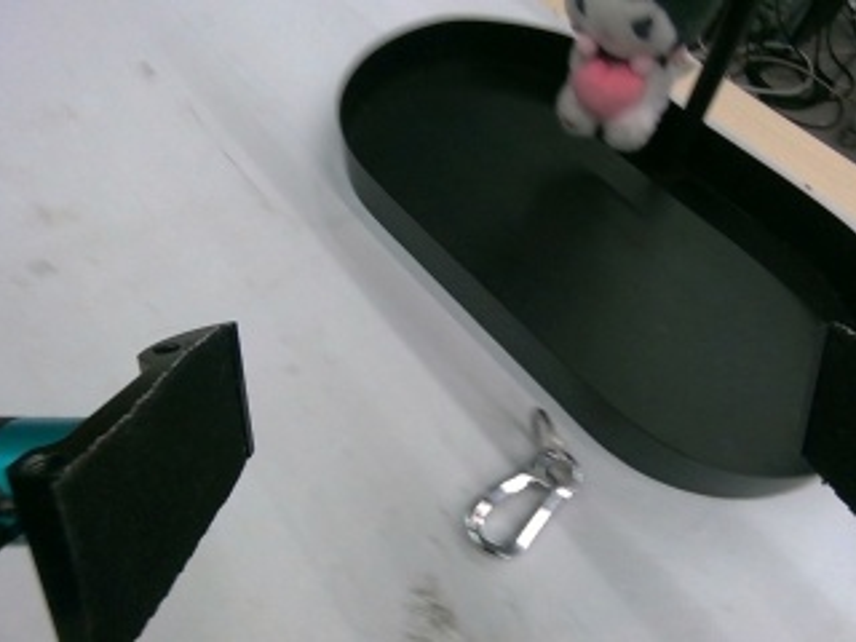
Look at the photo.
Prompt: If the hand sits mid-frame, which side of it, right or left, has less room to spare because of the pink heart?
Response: right

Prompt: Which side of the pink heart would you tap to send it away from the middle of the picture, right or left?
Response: left

